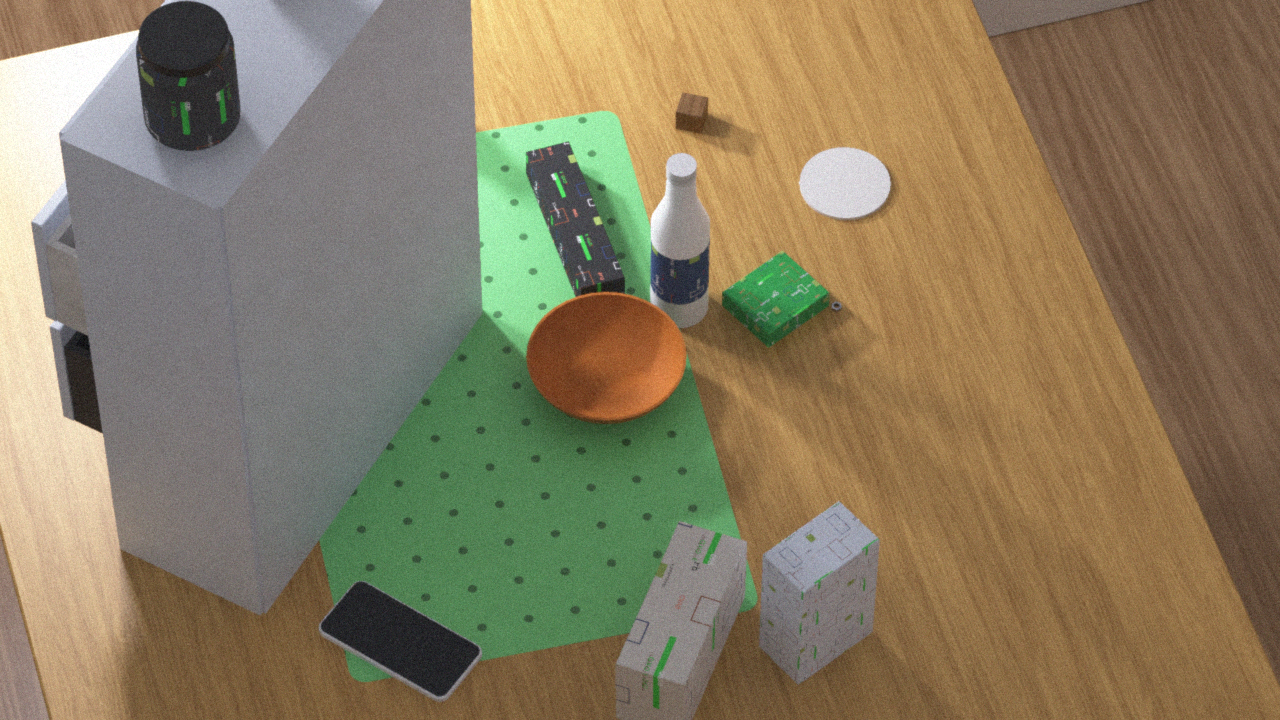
Question: What's the camera's distance to the surface at (152,2) (feet)? Roughly is fine.
Answer: 20 feet.

Question: The surface at (43,465) is how far from the camera (feet)? Roughly is fine.
Answer: Around 16 feet.

Question: Can you tell how far the block at (691,113) is from the camera (feet)? Roughly is fine.
Answer: That's 17 feet.

Question: What's the straight distance from the block at (691,113) over to the surface at (92,69) (feet)? Roughly is fine.
Answer: About 2 feet apart.

Question: How far off is the box at (573,220) from the jar at (188,76) (feet)? Roughly is fine.
Answer: Just about 3 feet.

